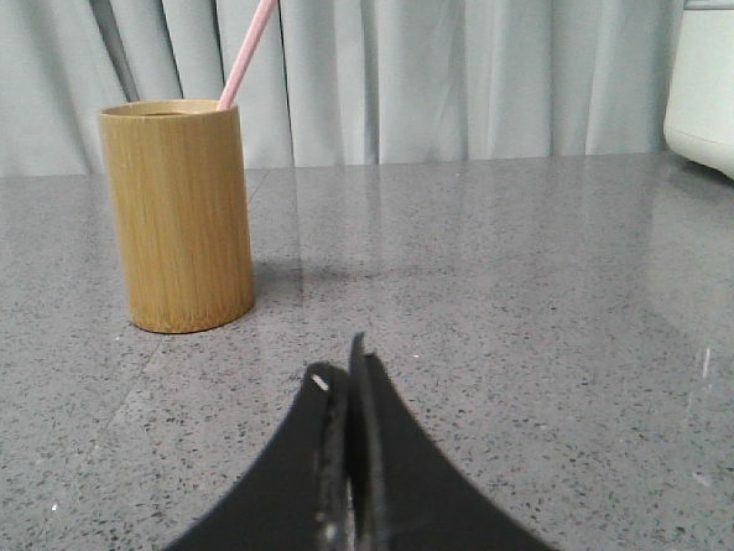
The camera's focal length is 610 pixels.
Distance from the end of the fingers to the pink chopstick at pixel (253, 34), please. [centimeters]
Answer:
27.6
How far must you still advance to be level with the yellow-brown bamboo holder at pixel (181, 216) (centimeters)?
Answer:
23.0
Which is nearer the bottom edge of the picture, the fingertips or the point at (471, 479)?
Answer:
the point at (471, 479)
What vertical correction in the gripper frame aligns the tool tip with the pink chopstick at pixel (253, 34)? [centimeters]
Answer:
5.8 up
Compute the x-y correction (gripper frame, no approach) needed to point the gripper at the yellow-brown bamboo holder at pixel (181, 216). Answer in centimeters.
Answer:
9.1 left and 3.8 down
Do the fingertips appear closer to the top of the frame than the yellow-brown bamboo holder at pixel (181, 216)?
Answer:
no
